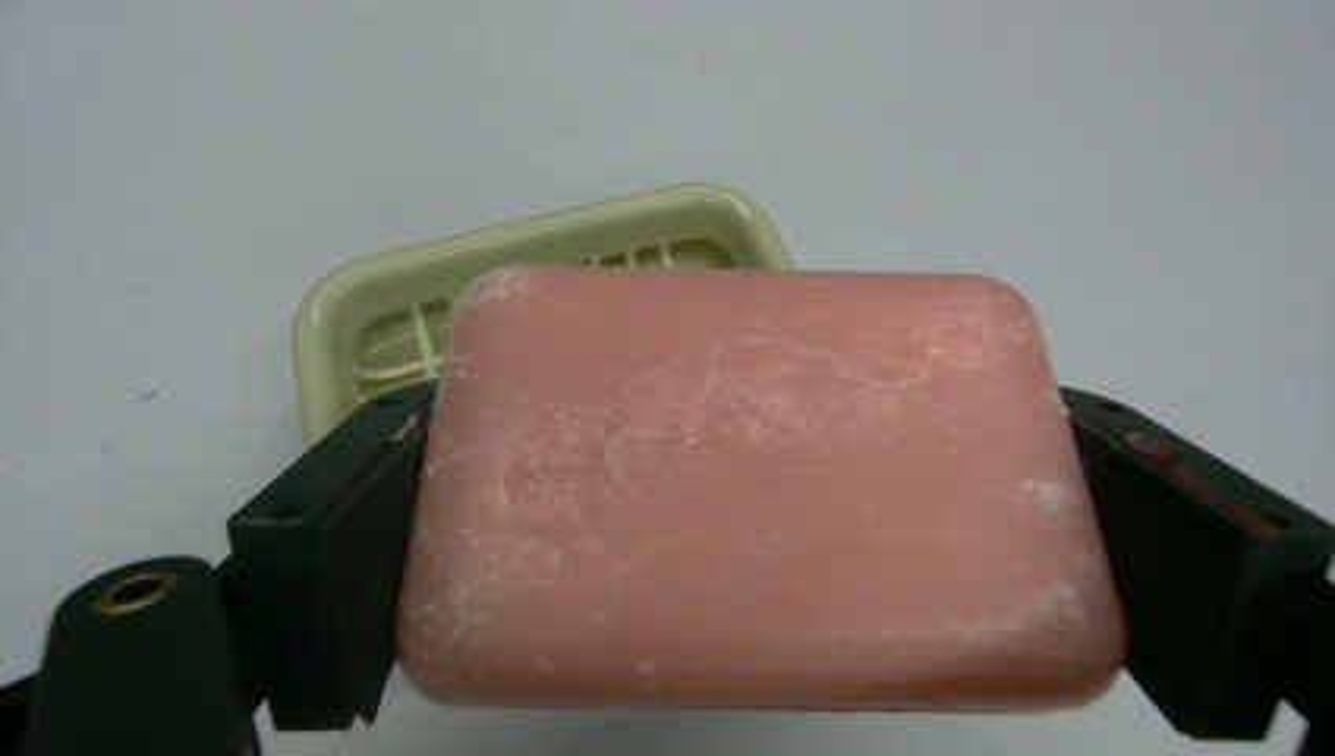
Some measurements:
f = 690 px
Question: The soap dish at (x=373, y=313) is the destination. Which way should the pink soap be pushed: left or right?
A: left B: right
Answer: A

Question: is the soap dish at (x=373, y=313) down or up from the pink soap in the photo? select one
A: up B: down
Answer: A

Question: Relative to the pink soap, is the soap dish at (x=373, y=313) closer to or farther from the camera?
A: closer B: farther
Answer: B

